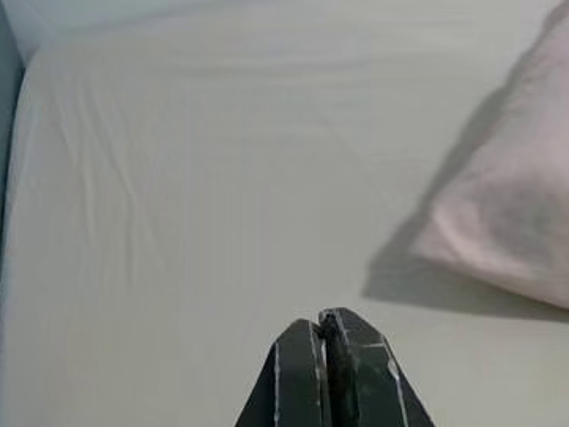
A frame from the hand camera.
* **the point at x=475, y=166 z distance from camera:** 21.3in.
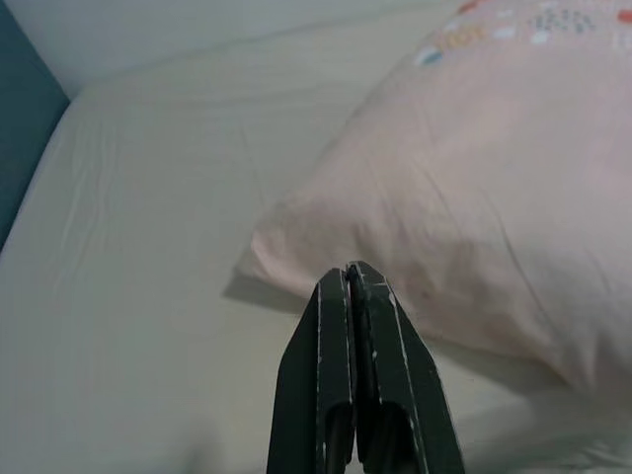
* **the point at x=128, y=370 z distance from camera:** 17.1in.
